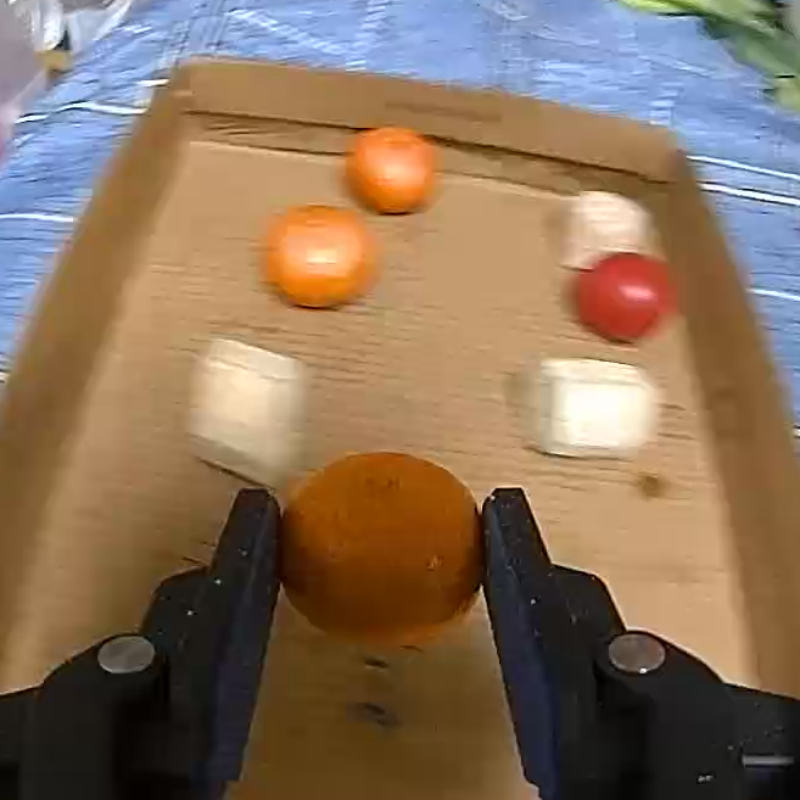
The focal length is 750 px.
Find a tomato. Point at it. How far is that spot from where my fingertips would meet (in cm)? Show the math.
Where the fingertips would meet: pixel (380, 510), depth ≈ 13.1 cm
Tomato: pixel (625, 294), depth ≈ 23.4 cm
Forward = object depth − fingertip depth = 23.4 − 13.1 = 10.3 cm
Right of the fingertips ≈ 7.9 cm
Down from the fingertips ≈ -4.2 cm
Total distance = √(forward² + right² + down²) = √(10.3² + 7.9² + (-4.2)²) = 13.6 cm
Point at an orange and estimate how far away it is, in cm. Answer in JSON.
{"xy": [381, 530], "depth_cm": 11.0}
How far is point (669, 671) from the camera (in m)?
0.073
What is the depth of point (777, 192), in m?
0.330
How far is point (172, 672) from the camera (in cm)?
7.5
